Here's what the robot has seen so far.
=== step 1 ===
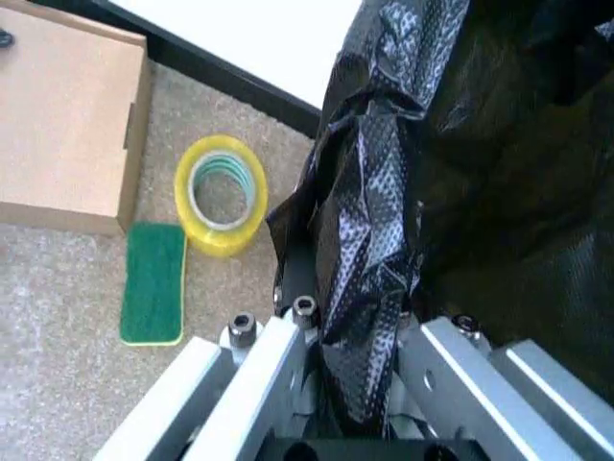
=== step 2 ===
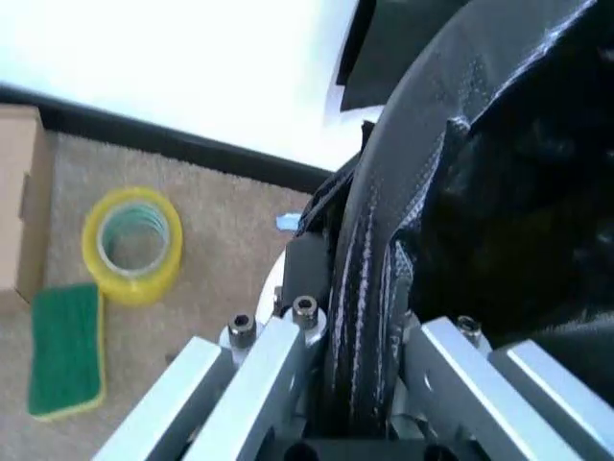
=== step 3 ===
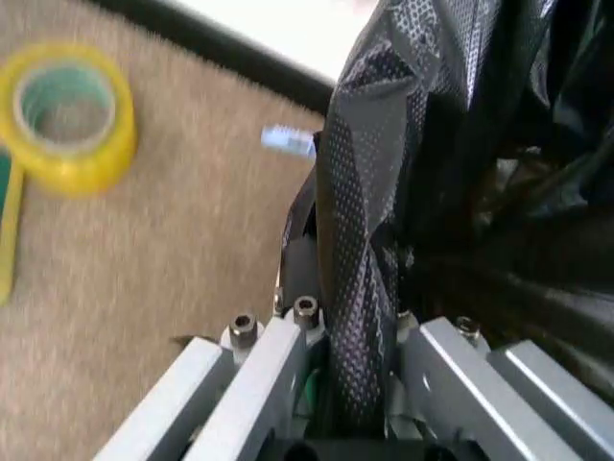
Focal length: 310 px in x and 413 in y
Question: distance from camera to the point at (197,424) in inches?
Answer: 2.8 inches.

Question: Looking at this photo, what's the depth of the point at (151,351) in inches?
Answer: 12.9 inches.

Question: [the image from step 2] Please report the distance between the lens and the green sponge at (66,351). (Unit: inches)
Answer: 14.1 inches.

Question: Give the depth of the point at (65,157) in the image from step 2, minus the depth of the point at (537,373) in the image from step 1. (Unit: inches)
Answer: 15.3 inches.

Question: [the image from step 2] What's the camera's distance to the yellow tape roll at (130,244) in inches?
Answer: 17.8 inches.

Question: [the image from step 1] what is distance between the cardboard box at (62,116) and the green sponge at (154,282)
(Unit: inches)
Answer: 7.0 inches.

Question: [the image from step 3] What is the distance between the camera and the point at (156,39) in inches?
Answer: 16.6 inches.

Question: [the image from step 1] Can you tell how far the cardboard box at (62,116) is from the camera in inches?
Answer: 14.0 inches.

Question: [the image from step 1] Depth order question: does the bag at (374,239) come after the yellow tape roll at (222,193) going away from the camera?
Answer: No.

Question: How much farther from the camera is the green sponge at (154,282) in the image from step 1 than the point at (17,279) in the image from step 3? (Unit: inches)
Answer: 2.9 inches.

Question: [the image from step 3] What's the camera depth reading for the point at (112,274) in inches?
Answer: 13.2 inches.

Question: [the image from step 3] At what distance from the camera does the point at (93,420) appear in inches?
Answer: 11.4 inches.

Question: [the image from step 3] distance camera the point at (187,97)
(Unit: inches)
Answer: 16.5 inches.

